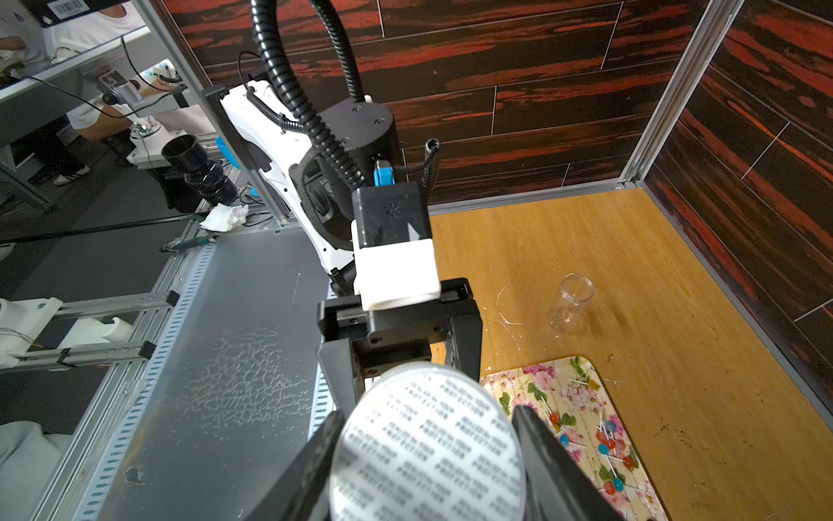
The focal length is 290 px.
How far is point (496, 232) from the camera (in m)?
0.74
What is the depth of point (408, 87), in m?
0.63
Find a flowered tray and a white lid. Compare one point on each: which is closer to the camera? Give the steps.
Flowered tray: at (559, 387), depth ≈ 51.7 cm
White lid: at (426, 460), depth ≈ 7.5 cm
Depths: 7.5 < 51.7
Closer to the camera: white lid
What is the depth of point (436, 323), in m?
0.18
